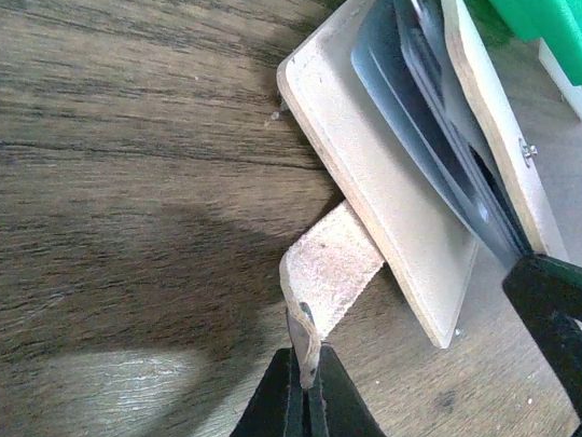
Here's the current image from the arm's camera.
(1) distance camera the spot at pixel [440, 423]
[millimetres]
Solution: About 162 millimetres.
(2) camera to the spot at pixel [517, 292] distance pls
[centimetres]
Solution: It's roughly 12.2 centimetres from the lens.
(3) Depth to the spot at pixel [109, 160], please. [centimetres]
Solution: It's about 8.0 centimetres away.
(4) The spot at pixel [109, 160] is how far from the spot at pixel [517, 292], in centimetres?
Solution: It comes to 11.4 centimetres.
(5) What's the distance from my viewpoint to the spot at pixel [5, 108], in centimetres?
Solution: 6.9 centimetres.
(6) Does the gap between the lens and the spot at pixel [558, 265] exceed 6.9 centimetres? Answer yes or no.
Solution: Yes.
